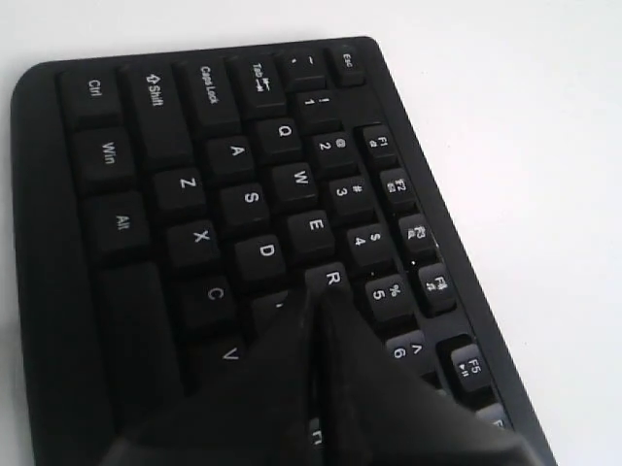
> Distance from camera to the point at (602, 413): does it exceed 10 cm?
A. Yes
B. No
A
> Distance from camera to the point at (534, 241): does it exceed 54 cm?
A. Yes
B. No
B
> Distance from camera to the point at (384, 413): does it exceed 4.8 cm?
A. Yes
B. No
A
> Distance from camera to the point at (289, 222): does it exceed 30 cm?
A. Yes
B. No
B
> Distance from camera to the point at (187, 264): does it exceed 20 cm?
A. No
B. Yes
A
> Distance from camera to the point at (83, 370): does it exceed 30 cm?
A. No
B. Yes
A
